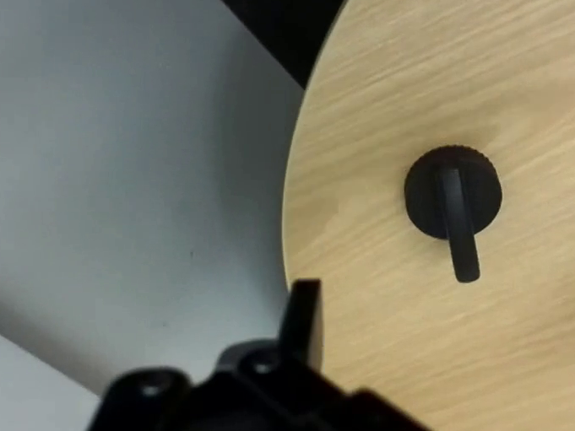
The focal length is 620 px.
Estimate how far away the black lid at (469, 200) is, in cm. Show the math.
True span: about 6.5 cm
Edges: (427, 234), (498, 178)
Span in the image = sqrt((498 - 427)^2 + (234 - 178)^2) = 90 px
Depth = focal length * true span / span in the image = 620 * 6.5 / 90 = 44.8 cm
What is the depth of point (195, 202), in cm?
62.0
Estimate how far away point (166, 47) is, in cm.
75.1
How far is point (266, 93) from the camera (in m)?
0.942
